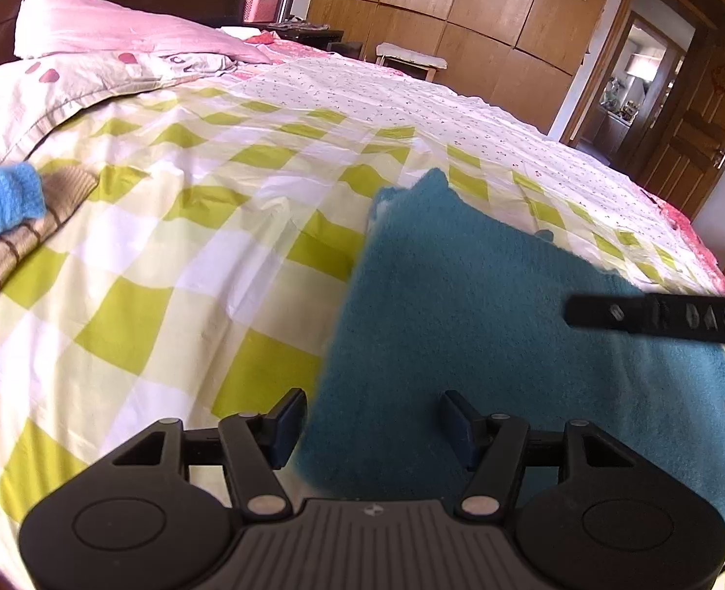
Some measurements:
<question>camera to the point at (496, 204) distance pls
Answer in cm.</question>
<answer>Approx. 40.5 cm.</answer>
<question>At what distance from the camera does the point at (65, 254) appear (cm)?</question>
<answer>Approx. 20.1 cm.</answer>
<question>Please report how much more distance separates the camera from the point at (463, 184) than from the point at (413, 560). Answer in cm.</question>
<answer>Approx. 37.1 cm.</answer>
<question>Of the point at (217, 586) and the point at (566, 397), which is a longer way from the camera?</question>
<answer>The point at (566, 397).</answer>
<question>Please tell me the depth of the point at (246, 357) as seen from the camera. Answer in cm.</question>
<answer>Approx. 18.7 cm.</answer>
